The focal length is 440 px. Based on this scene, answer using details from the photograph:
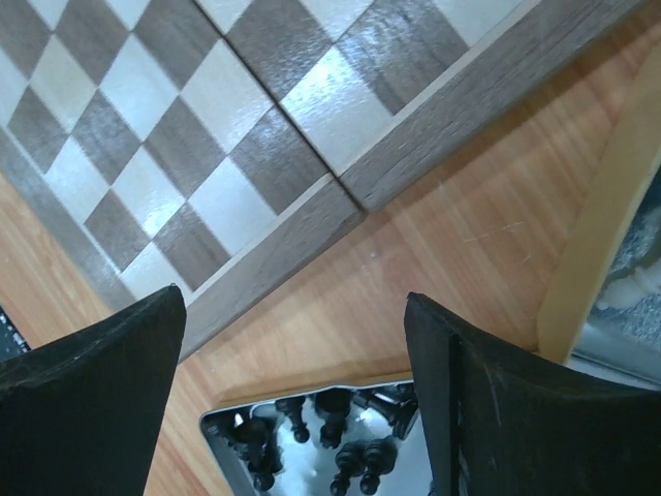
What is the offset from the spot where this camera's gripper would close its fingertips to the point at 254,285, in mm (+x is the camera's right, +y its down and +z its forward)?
(-19, -1, 36)

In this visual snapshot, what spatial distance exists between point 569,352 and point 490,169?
67mm

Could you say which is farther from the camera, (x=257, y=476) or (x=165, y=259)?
(x=257, y=476)

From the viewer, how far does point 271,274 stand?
0.591 ft

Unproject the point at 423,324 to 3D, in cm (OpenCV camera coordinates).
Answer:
(2.5, 2.1, 12.1)

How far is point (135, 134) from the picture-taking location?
0.18 m

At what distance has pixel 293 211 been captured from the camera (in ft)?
0.55

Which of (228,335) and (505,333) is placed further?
(228,335)

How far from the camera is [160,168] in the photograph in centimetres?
18.3

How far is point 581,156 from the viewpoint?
152 millimetres

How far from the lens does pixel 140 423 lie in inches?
4.24

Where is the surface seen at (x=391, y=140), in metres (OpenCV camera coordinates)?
(0.020, -0.036, 0.147)

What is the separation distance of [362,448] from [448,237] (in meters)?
0.12

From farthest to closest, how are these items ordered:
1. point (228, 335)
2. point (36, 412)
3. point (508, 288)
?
point (228, 335), point (508, 288), point (36, 412)

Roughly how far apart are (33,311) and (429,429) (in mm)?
282

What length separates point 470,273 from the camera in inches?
7.01

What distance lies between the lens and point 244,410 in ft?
0.75

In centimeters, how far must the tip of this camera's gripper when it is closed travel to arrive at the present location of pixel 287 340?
7.7

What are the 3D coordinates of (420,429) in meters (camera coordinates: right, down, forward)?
(0.041, 0.084, 0.206)

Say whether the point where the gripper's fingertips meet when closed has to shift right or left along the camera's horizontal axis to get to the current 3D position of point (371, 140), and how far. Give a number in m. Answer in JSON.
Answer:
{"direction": "right", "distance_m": 0.026}

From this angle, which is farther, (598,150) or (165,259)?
(165,259)

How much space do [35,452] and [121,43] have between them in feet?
0.52

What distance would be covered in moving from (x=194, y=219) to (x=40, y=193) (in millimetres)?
93

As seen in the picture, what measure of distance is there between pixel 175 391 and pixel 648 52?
26.9 centimetres

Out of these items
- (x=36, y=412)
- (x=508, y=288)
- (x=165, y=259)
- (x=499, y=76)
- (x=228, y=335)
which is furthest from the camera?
(x=228, y=335)

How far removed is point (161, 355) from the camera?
12.3cm

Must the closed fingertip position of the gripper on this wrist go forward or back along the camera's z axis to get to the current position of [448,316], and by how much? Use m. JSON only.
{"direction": "back", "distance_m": 0.034}
